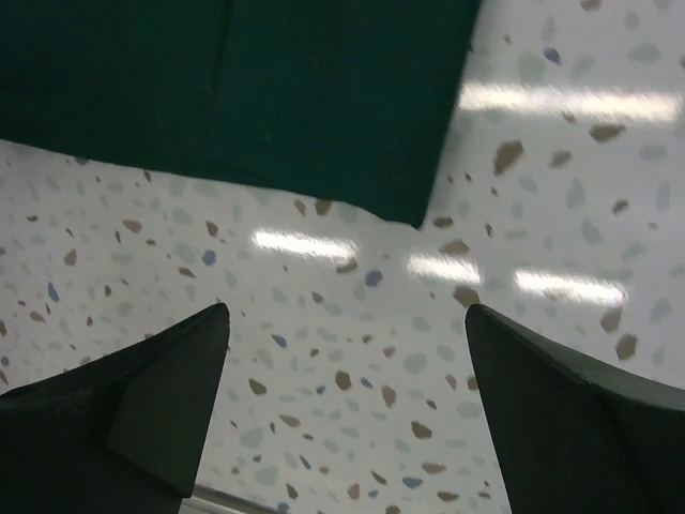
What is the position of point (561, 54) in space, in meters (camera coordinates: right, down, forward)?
(0.127, -0.126, 0.251)

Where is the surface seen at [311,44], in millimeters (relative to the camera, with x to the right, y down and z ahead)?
(-25, -137, 262)

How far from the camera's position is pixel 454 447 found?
1.152 ft

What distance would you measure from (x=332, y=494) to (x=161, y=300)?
24.7cm

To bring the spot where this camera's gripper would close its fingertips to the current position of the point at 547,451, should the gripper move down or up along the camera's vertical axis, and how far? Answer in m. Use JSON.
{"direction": "down", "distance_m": 0.022}

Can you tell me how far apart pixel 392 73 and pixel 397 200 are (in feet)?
0.252

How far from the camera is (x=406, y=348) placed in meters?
0.337

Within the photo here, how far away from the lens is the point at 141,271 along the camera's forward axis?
0.389m

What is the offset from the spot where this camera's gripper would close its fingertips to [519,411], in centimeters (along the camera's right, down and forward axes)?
(4.3, 1.9, -4.6)

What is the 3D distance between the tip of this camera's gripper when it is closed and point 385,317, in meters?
0.188

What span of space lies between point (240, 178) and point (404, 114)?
136mm

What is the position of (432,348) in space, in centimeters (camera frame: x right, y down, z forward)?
(6.4, 6.6, 33.0)

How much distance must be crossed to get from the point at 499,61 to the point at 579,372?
0.235 metres

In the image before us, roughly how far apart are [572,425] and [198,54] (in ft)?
1.018

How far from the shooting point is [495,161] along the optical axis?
0.278 metres

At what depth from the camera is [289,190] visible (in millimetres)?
315

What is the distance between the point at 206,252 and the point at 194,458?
26.7 centimetres

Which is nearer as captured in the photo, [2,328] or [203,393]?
[203,393]

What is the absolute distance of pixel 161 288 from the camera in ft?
1.275

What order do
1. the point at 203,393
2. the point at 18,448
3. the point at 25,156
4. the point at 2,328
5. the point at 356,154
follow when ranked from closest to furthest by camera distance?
the point at 18,448 < the point at 203,393 < the point at 356,154 < the point at 25,156 < the point at 2,328

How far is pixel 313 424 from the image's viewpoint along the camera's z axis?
1.266 ft

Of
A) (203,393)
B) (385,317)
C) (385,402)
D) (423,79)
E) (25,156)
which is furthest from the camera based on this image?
(25,156)

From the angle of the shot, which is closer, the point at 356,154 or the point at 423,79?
the point at 423,79

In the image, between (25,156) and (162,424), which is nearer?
(162,424)

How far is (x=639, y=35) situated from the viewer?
0.238 m

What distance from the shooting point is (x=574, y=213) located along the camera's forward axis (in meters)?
0.274

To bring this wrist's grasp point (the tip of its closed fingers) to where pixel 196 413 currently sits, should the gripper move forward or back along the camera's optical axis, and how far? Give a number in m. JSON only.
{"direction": "back", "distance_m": 0.032}
